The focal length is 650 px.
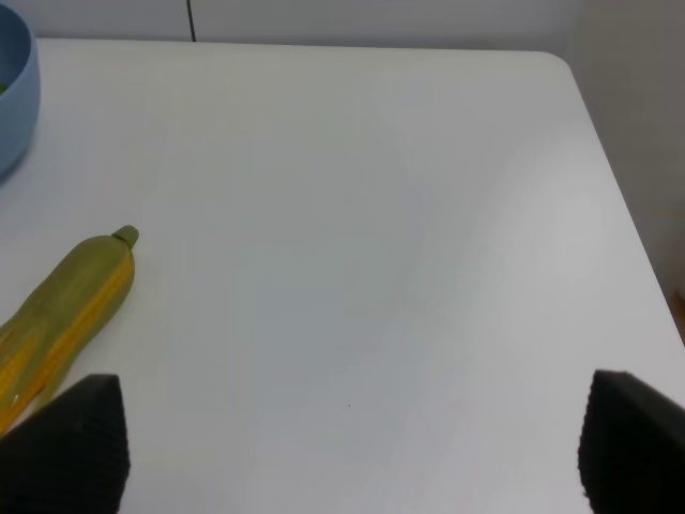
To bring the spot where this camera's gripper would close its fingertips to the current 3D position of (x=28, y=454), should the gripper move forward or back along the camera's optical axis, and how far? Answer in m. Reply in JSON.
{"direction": "back", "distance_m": 0.033}

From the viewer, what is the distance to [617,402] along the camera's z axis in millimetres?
109

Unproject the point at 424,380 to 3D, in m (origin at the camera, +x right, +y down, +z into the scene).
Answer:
(0.053, 0.082, 0.437)

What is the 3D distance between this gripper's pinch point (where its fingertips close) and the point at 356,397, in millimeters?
313

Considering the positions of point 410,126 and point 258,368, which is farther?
point 410,126

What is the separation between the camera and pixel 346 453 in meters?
0.402

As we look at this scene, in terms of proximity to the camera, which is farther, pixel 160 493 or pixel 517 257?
pixel 517 257

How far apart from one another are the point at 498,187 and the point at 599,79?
11.87 inches

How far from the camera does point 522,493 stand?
15.43 inches

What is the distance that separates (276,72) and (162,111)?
0.398ft

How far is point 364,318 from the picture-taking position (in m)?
0.467

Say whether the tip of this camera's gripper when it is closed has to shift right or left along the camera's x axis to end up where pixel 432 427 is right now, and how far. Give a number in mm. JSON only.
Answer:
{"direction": "right", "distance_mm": 53}

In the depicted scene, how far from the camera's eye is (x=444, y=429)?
0.415 m

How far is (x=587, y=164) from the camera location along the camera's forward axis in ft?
1.911

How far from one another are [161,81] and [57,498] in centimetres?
59.2

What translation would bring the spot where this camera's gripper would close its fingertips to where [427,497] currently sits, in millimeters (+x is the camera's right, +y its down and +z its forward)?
(46, 111, 267)

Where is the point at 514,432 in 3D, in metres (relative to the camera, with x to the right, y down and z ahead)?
(0.107, 0.110, 0.416)

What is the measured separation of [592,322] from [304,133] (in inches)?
11.57

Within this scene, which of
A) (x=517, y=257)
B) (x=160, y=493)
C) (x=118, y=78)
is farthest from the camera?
(x=118, y=78)

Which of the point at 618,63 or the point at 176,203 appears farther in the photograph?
the point at 618,63

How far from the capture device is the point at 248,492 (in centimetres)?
38.5

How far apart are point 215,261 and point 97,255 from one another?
3.28 inches

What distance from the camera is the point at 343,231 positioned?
0.519 meters

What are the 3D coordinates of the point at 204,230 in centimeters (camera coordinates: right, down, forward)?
(-11.0, -2.1, 51.3)

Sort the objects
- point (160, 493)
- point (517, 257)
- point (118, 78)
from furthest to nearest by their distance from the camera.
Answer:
point (118, 78)
point (517, 257)
point (160, 493)

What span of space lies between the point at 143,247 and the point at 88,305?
80 millimetres

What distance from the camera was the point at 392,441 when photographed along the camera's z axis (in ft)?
1.340
